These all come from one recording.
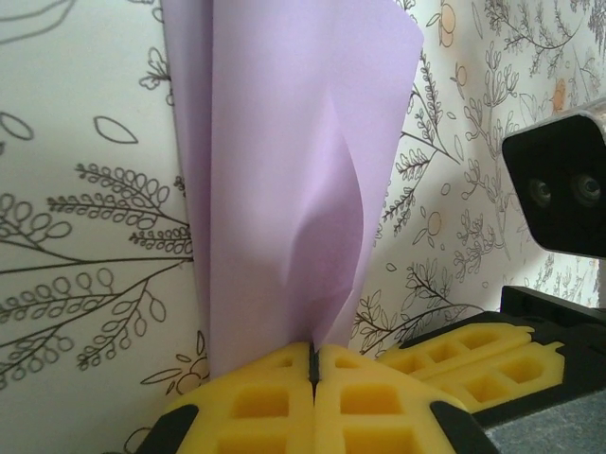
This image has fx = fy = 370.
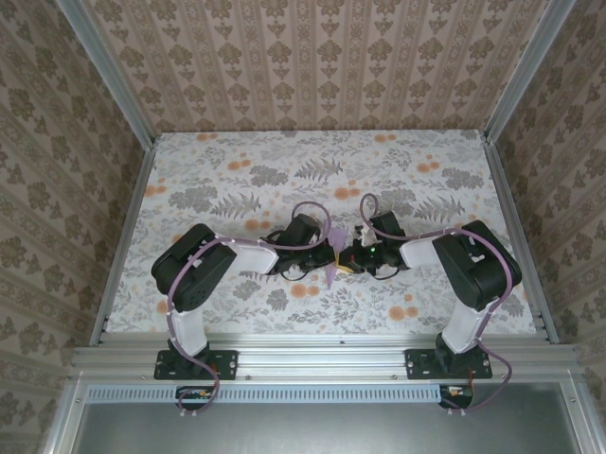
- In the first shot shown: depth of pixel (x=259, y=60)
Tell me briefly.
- Looks like 6.9 cm.
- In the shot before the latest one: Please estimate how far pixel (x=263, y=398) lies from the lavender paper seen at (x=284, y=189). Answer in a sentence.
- My estimate is 4.2 cm.
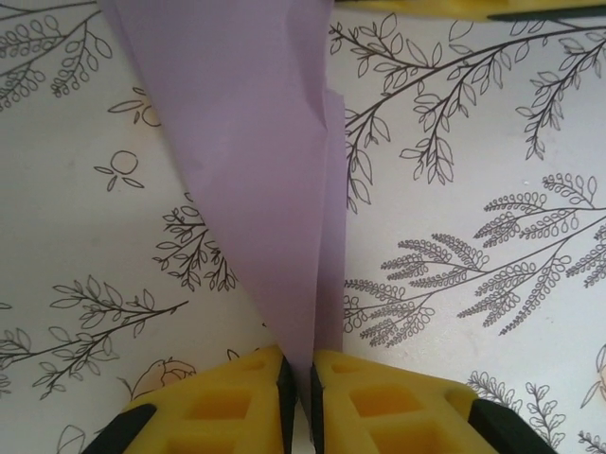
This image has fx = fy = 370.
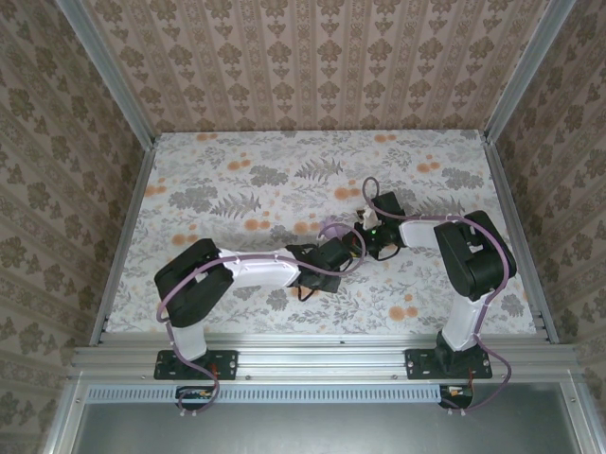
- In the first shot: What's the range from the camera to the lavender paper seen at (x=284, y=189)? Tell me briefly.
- 7.9 cm.
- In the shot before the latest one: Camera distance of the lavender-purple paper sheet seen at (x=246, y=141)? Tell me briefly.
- About 8.8 cm.
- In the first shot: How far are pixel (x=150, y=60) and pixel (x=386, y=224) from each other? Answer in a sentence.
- The distance is about 7.8 cm.
